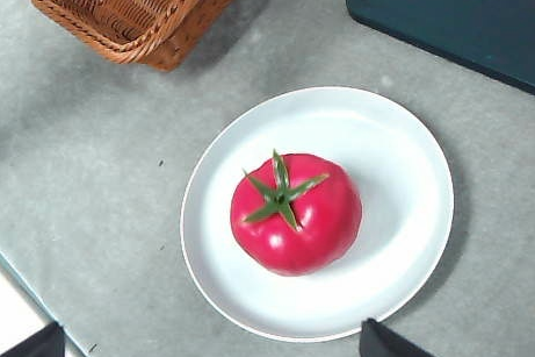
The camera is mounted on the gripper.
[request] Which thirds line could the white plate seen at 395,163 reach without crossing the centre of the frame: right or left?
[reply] right
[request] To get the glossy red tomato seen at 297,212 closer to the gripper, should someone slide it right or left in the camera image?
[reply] left
